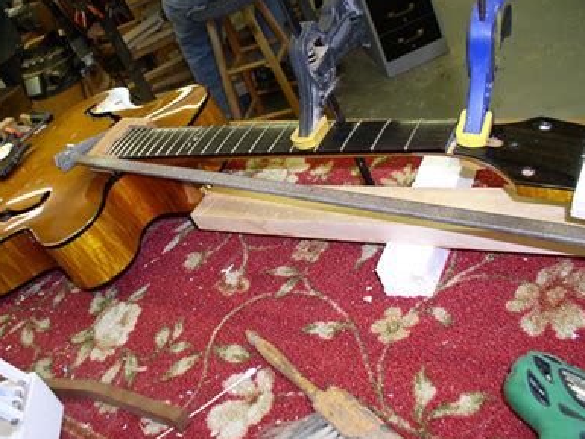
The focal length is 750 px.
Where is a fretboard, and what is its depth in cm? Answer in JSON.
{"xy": [280, 138], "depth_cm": 90.9}
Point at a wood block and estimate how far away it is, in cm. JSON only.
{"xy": [421, 257], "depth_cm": 83.7}
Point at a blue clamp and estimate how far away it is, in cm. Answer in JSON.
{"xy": [485, 56], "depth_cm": 73.3}
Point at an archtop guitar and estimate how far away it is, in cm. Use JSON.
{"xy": [184, 132], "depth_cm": 105.1}
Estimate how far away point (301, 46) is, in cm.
79.6
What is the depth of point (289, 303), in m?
0.909
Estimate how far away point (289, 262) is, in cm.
95.9
